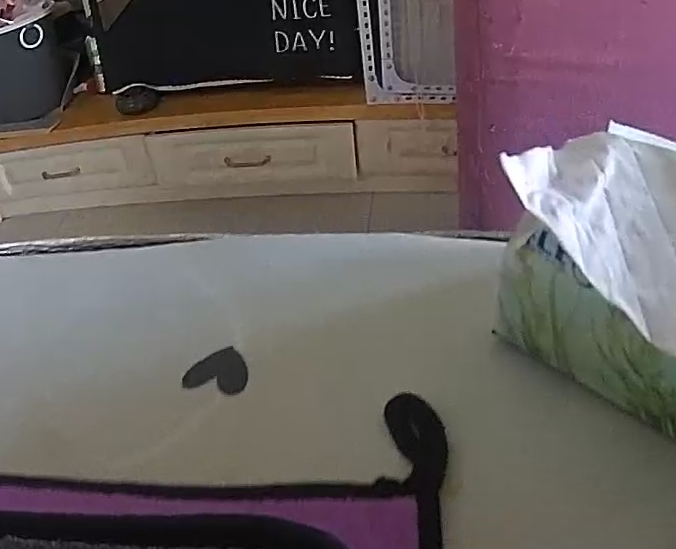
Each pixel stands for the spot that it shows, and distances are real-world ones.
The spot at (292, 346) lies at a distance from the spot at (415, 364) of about 5.1 centimeters.
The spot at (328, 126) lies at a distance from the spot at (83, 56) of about 71.9 centimeters.
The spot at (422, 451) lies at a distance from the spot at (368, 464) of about 1.9 centimeters.
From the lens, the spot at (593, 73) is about 120.0 centimeters away.
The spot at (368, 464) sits 25.3 centimeters from the camera.
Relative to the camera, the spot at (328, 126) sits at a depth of 162.9 centimeters.
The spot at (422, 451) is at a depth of 25.3 centimeters.
